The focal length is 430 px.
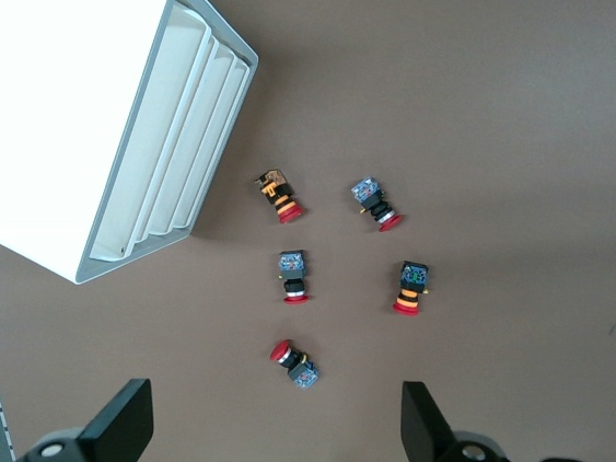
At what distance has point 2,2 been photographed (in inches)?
13.82

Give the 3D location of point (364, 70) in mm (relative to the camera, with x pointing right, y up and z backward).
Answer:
(79, 224, -600)

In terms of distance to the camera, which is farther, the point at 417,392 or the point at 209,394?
the point at 209,394

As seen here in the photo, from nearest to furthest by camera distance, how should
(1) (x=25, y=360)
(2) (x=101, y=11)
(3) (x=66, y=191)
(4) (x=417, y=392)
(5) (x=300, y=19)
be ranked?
(4) (x=417, y=392), (2) (x=101, y=11), (3) (x=66, y=191), (5) (x=300, y=19), (1) (x=25, y=360)

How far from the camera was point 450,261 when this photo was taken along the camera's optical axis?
0.628 meters

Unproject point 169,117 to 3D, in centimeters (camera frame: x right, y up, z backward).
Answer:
(-13.6, 11.1, -41.6)

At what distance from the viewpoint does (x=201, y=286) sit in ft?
2.222

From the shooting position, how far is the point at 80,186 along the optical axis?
1.209ft

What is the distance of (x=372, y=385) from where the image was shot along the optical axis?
2.204ft

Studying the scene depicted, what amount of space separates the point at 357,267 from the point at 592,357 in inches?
14.79

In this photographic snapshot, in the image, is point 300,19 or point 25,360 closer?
point 300,19

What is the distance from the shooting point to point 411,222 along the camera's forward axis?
2.053 ft

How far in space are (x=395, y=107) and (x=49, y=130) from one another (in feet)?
1.410

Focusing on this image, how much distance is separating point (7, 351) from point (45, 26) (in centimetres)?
63.0

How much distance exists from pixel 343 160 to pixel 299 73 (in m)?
0.137

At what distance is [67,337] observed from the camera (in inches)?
28.27

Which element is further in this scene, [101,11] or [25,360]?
[25,360]

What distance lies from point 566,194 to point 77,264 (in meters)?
0.617

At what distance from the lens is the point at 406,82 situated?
0.597 meters

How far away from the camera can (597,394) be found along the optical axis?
635 mm

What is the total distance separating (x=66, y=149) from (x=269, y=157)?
312 millimetres

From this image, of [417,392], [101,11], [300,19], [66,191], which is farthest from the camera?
[300,19]

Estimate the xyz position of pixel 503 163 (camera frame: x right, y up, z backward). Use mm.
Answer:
(275, 94, -600)
